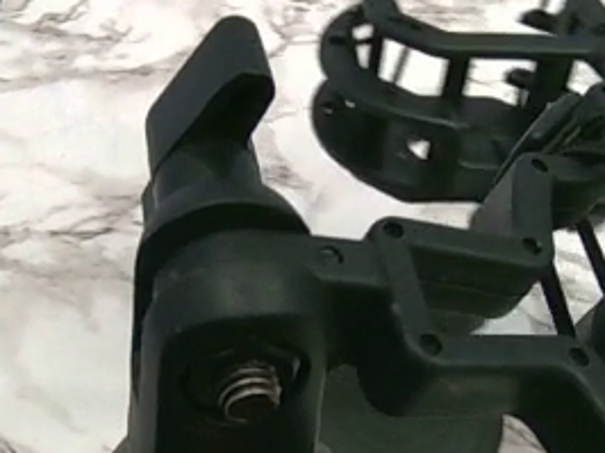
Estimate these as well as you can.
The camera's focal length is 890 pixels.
Prompt: How far away from the viewer does pixel <123, 83> sit in inches? Reply in plain English.
Response: That's 19.3 inches.

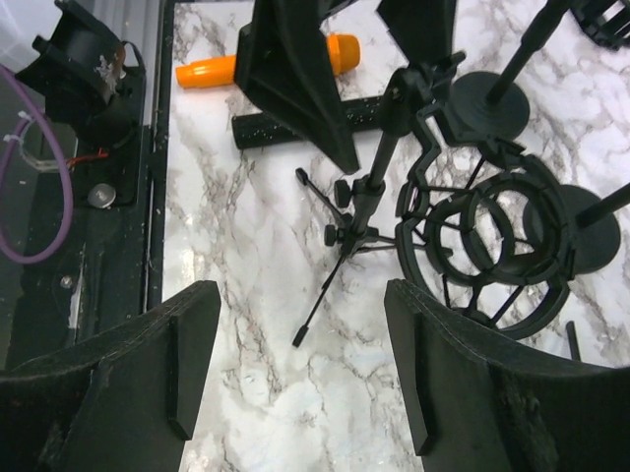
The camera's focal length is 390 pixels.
Prompt: How far away from the viewer does pixel <210, 66> sit in inches? Reply in plain English.
Response: That's 18.8 inches.

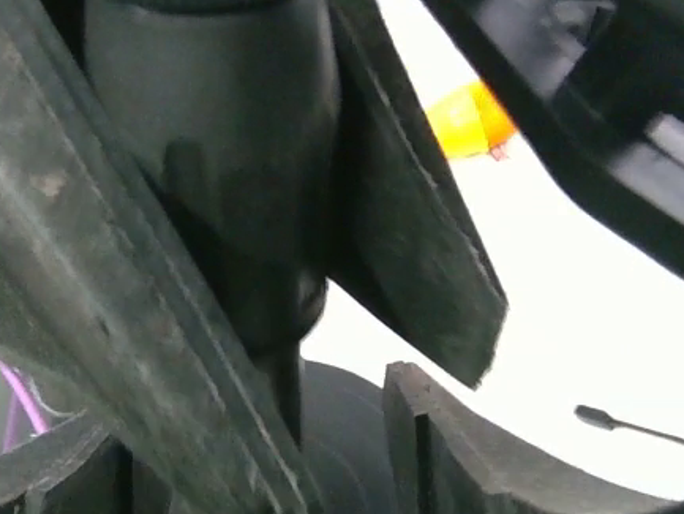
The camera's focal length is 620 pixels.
Prompt: How far away from the viewer does pixel <302, 119> sit in inches? Reply in plain English.
Response: That's 2.5 inches.

